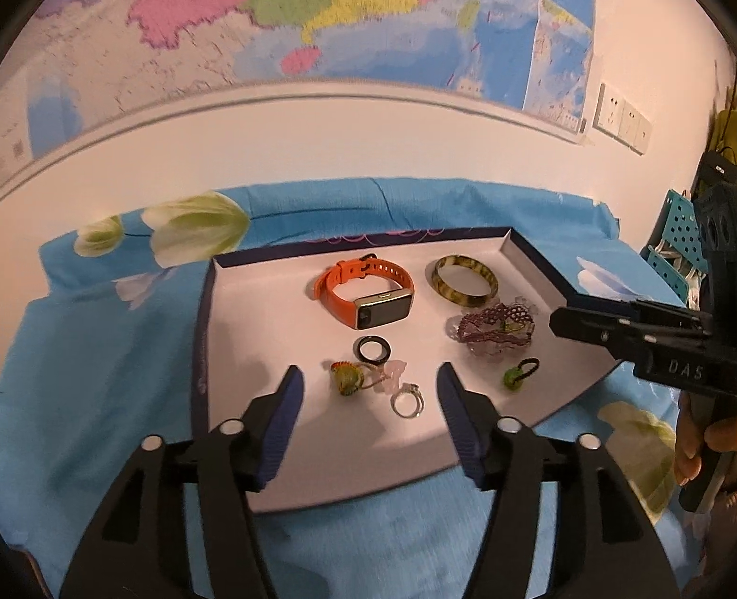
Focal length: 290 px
Q1. Roughly how much farther back than pixel (561, 119) is pixel (589, 160), in cm? No need to be exact.
A1. 6 centimeters

Q2. Is pixel (532, 443) more in the foreground than pixel (452, 358)?
A2. yes

Q3. Please tell me the depth of pixel (327, 155) as seen from the camera. Use cm. No need to be exact.
A3. 28 centimeters

Q4. Between pixel (407, 56) and pixel (605, 171), which is further from where the shot was taken?
A4. pixel (605, 171)

Q5. What is the direct line distance between pixel (561, 119) and pixel (605, 171), in cm? No need to be exact.
A5. 19 centimeters

